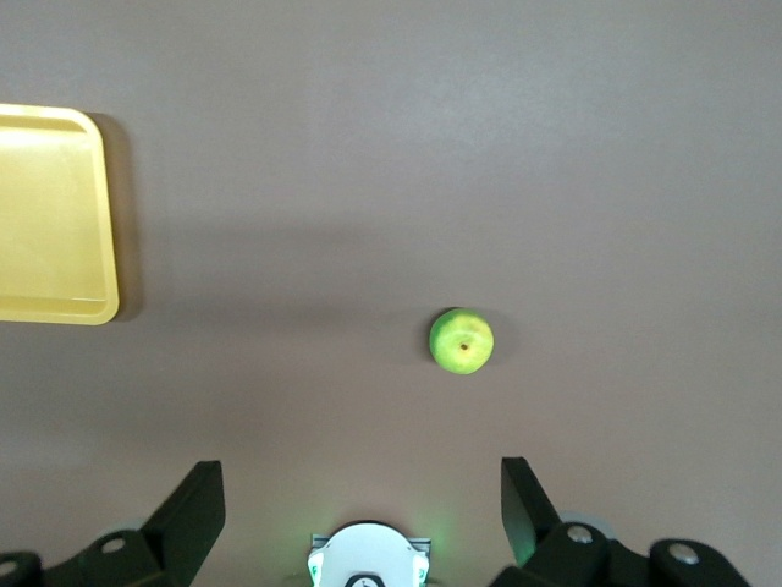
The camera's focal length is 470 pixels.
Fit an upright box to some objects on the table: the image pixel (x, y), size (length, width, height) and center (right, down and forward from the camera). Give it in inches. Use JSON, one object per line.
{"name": "green apple", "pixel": [461, 340], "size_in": [3.0, 2.8, 2.7], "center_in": [3.4, 2.0, 23.9]}

